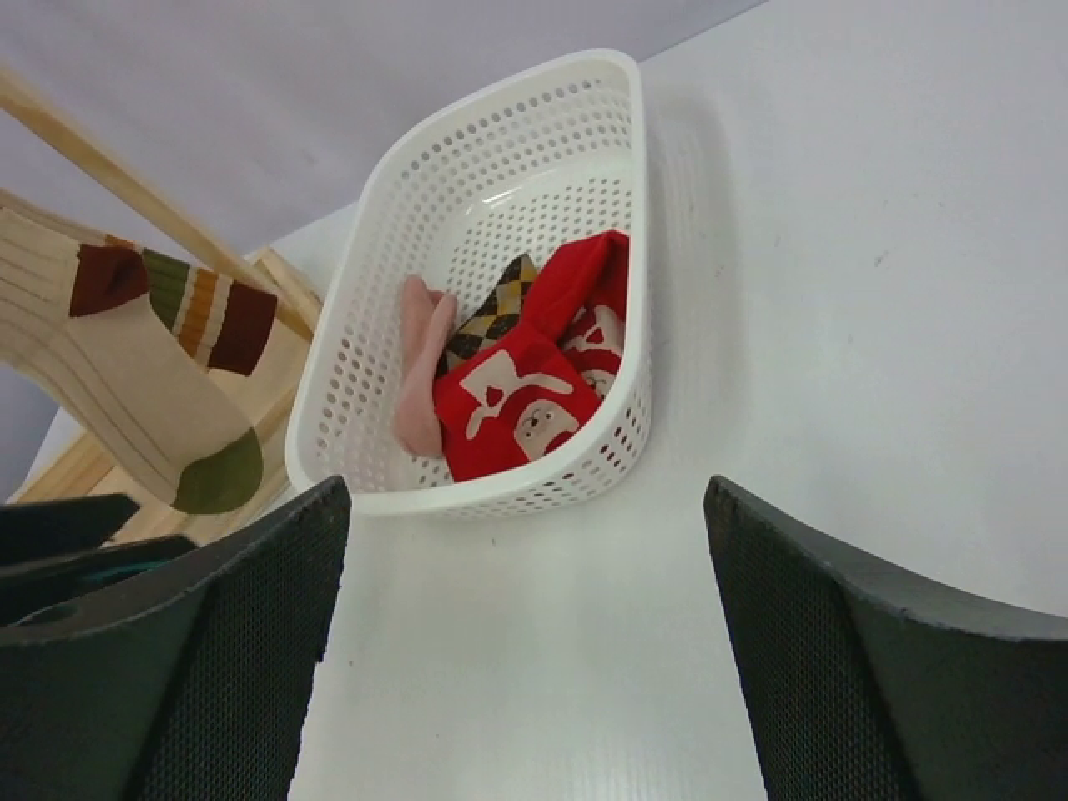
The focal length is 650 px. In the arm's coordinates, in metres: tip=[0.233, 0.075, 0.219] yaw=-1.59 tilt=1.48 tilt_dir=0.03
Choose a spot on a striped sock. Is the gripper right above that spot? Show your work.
Striped sock: at (84, 332)
Spot straight below the gripper: (739, 672)
Gap right in the image ≈ -0.282 m
Gap up in the image ≈ 0.171 m
Image right, in the arm's axes = (cos(yaw), sin(yaw)) = (cos(-1.59), sin(-1.59)) = (-0.019, -1.000)
Image up, in the arm's axes = (-sin(yaw), cos(yaw)) = (1.000, -0.019)
Move = gap right × image right + gap up × image up = -0.282 × (-0.019, -1.000) + 0.171 × (1.000, -0.019) = (0.176, 0.279) m
Target = tip + move = (0.233, 0.075) + (0.176, 0.279) = (0.409, 0.354) m
Distance to move = √(0.176² + 0.279²) = 0.330 m
Lined up (within 0.02 m)? 0.330 ≥ 0.02, so no
